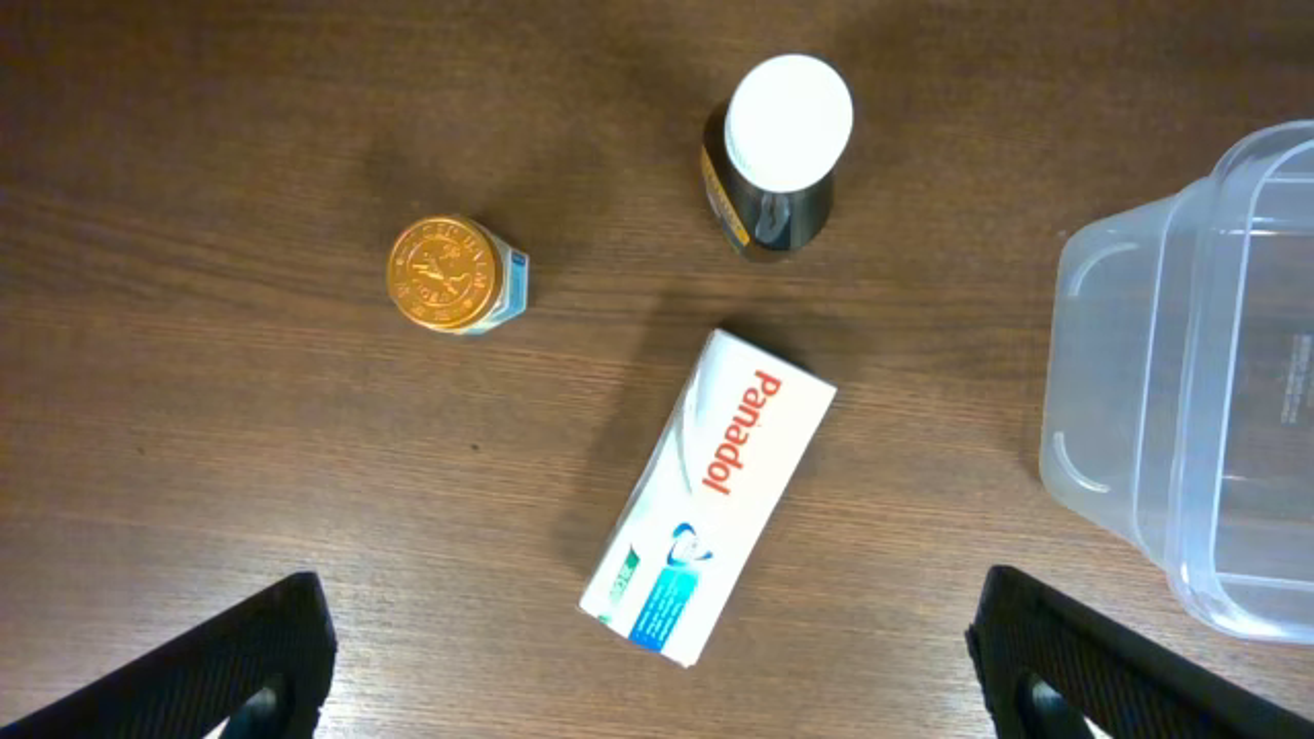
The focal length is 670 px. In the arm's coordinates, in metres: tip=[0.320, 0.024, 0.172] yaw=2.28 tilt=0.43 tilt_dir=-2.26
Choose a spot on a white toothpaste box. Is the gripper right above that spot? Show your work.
White toothpaste box: pixel (750, 407)
Spot straight below the gripper: (687, 447)
Gap right in the picture ~ 0.022 m
Gap up in the picture ~ 0.015 m
Picture right, in the arm's axes = (cos(yaw), sin(yaw)) = (cos(2.28), sin(2.28)) = (-0.651, 0.759)
Picture up, in the arm's axes = (-sin(yaw), cos(yaw)) = (-0.759, -0.651)
Move = gap right * picture right + gap up * picture up = 0.022 * (-0.651, 0.759) + 0.015 * (-0.759, -0.651) = (-0.026, 0.007) m
Target = tip + move = (0.320, 0.024) + (-0.026, 0.007) = (0.294, 0.031) m
Length of the move = sqrt((-0.026)**2 + 0.007**2) = 0.027 m
Lined up (within 0.02 m)? 0.027 >= 0.02, so no
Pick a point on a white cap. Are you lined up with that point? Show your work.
White cap: pixel (791, 103)
Spot straight below the gripper: (687, 447)
Gap right in the picture ~ 0.027 m
Gap up in the picture ~ 0.097 m
Picture right, in the arm's axes = (cos(yaw), sin(yaw)) = (cos(2.28), sin(2.28)) = (-0.651, 0.759)
Picture up, in the arm's axes = (-sin(yaw), cos(yaw)) = (-0.759, -0.651)
Move = gap right * picture right + gap up * picture up = 0.027 * (-0.651, 0.759) + 0.097 * (-0.759, -0.651) = (-0.091, -0.043) m
Target = tip + move = (0.320, 0.024) + (-0.091, -0.043) = (0.229, -0.019) m
Length of the move = sqrt((-0.091)**2 + (-0.043)**2) = 0.101 m
Lined up (within 0.02 m)? 0.101 >= 0.02, so no
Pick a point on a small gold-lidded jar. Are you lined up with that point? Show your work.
Small gold-lidded jar: pixel (458, 276)
Spot straight below the gripper: (687, 447)
Gap right in the picture ~ -0.078 m
Gap up in the picture ~ 0.061 m
Picture right, in the arm's axes = (cos(yaw), sin(yaw)) = (cos(2.28), sin(2.28)) = (-0.651, 0.759)
Picture up, in the arm's axes = (-sin(yaw), cos(yaw)) = (-0.759, -0.651)
Move = gap right * picture right + gap up * picture up = -0.078 * (-0.651, 0.759) + 0.061 * (-0.759, -0.651) = (0.004, -0.099) m
Target = tip + move = (0.320, 0.024) + (0.004, -0.099) = (0.324, -0.075) m
Length of the move = sqrt(0.004**2 + (-0.099)**2) = 0.099 m
Lined up (within 0.02 m)? 0.099 >= 0.02, so no
